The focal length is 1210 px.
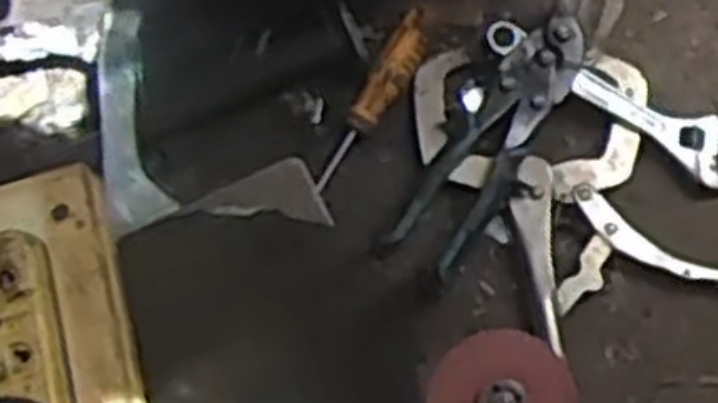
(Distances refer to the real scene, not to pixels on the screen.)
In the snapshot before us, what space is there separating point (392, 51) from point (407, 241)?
13.4 centimetres

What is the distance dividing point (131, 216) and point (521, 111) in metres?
0.27

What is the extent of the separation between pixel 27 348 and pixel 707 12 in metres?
0.56

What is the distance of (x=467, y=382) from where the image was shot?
28.13 inches

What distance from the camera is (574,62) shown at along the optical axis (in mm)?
824

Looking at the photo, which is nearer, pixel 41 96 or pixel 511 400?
pixel 511 400

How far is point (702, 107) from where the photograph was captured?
2.754ft

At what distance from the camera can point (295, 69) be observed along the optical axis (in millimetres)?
854

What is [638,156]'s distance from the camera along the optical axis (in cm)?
82.8

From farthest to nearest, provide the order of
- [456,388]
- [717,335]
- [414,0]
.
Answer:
[414,0], [717,335], [456,388]

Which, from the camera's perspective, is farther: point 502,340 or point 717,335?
point 717,335

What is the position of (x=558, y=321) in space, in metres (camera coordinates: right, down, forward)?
(0.131, 0.079, 0.792)

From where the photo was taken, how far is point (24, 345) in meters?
0.53

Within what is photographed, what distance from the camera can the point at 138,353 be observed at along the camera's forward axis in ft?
1.82

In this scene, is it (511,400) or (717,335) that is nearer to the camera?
(511,400)

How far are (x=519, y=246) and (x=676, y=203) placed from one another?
0.11 m

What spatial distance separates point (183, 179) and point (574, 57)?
28.5 cm

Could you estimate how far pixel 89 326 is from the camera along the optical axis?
54.4 cm

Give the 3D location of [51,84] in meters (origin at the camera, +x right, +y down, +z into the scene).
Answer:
(-0.218, -0.084, 0.893)

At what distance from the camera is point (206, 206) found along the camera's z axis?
22.96 inches

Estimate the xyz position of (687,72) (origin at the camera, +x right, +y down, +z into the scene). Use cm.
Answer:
(23.5, -9.2, 84.8)

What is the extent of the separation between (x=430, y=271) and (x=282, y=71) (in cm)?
17.4

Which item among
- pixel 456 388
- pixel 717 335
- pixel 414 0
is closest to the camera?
pixel 456 388
